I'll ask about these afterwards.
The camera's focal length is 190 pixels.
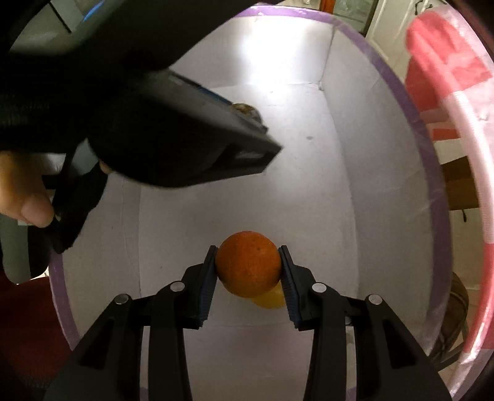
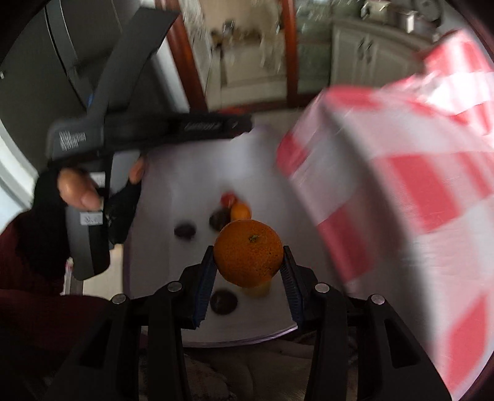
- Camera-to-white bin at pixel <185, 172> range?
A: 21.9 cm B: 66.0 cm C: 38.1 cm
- C
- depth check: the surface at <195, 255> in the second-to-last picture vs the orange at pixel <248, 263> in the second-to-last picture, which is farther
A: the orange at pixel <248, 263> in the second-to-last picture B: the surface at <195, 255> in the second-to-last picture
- B
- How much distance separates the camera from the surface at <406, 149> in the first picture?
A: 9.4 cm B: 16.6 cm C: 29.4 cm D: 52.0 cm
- A
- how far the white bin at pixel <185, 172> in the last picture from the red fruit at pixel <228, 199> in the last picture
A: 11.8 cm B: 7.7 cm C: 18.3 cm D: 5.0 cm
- A
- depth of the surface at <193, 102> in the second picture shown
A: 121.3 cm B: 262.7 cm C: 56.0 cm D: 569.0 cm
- A
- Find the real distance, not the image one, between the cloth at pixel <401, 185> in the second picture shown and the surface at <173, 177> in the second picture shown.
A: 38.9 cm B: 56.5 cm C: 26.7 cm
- A
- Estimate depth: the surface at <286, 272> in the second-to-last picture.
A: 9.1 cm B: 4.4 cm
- A
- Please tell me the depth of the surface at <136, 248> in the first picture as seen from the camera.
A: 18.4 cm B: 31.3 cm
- A
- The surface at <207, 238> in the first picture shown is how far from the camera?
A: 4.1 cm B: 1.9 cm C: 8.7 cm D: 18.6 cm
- D
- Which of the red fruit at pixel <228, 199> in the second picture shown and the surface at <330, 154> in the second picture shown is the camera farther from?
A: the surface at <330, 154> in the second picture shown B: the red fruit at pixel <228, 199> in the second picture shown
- B
